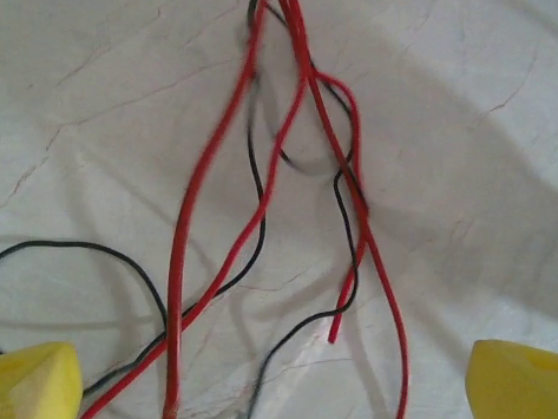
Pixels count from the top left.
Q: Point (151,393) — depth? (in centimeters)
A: 16.0cm
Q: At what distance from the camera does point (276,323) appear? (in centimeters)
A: 18.1cm
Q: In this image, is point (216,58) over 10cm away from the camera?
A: yep
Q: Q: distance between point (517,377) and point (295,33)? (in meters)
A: 0.166m
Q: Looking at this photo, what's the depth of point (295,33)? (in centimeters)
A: 20.2cm
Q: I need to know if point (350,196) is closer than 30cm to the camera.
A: yep
